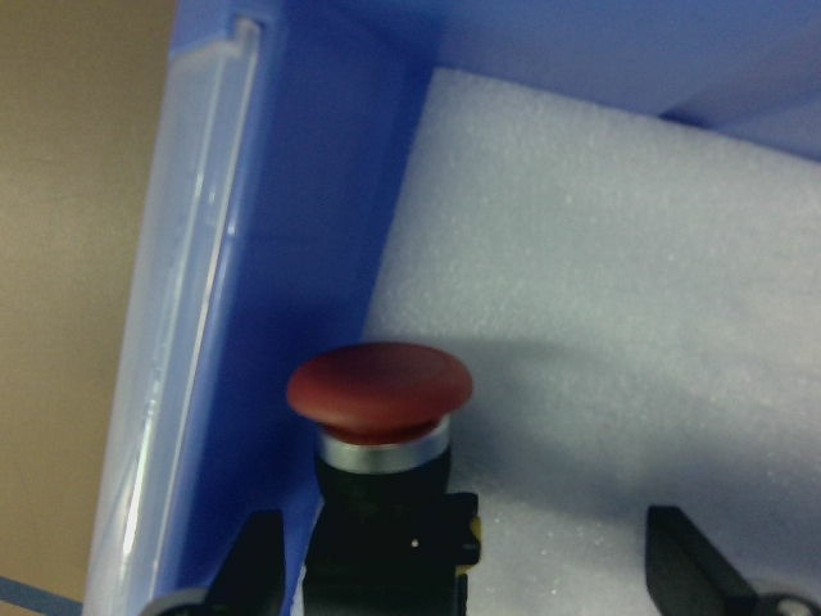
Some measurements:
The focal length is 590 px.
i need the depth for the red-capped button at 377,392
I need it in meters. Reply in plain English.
The z-distance from the camera to the red-capped button at 377,392 is 0.116 meters.
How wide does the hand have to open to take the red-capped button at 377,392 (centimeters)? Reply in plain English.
Width-wise, the red-capped button at 377,392 comes in at 3.7 centimeters.
